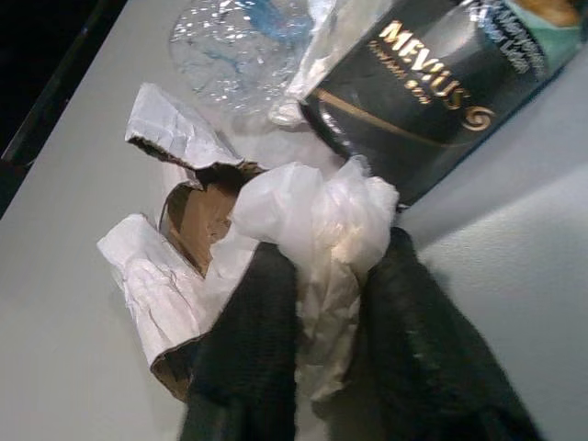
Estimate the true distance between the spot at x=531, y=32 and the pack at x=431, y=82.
2.5 cm.
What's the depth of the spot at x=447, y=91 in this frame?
8.5 cm.
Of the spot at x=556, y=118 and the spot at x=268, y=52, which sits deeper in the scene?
The spot at x=268, y=52.
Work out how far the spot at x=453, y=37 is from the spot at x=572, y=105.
3.4 cm.
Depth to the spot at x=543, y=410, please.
6.9 cm.
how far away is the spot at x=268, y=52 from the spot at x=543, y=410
13.8 cm.
